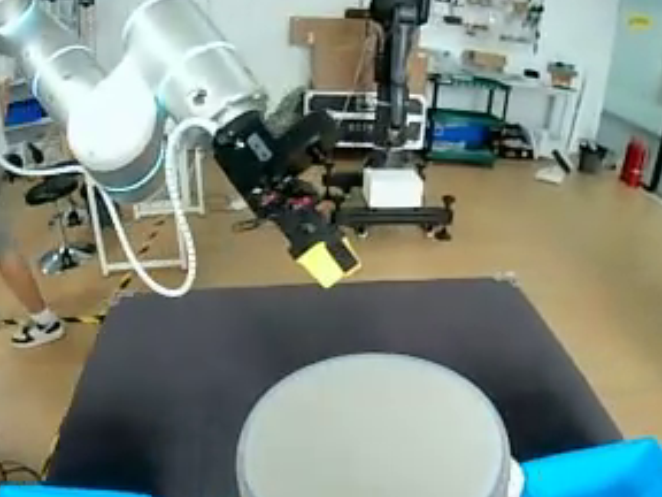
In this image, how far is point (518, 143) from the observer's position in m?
4.12

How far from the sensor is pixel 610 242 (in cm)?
272.6

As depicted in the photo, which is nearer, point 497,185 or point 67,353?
point 67,353

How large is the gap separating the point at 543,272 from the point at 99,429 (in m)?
2.33

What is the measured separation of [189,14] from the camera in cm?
48.1

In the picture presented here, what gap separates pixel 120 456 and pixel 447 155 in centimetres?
374.1

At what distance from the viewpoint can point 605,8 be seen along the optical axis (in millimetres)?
3838

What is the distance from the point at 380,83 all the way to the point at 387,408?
2.60m

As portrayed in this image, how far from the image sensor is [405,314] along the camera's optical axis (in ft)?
2.36

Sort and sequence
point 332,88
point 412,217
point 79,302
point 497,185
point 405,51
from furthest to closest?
point 332,88, point 497,185, point 412,217, point 405,51, point 79,302

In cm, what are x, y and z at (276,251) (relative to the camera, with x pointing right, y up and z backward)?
(-28.1, -1.5, -252.6)

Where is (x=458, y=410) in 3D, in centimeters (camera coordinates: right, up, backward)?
(2.1, -2.7, -7.7)

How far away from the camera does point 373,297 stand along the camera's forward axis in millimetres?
758

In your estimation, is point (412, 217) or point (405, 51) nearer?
point (405, 51)

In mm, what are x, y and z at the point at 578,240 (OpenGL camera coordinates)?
(1503, 84, -2721)

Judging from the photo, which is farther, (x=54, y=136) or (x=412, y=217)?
(x=54, y=136)

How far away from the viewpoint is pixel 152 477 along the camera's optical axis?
0.45 meters

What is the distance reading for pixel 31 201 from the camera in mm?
2152

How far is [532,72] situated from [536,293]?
2.90m

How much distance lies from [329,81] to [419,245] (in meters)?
1.87

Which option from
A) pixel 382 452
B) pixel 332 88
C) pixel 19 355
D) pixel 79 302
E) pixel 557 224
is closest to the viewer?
pixel 382 452

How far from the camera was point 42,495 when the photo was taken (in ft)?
1.12
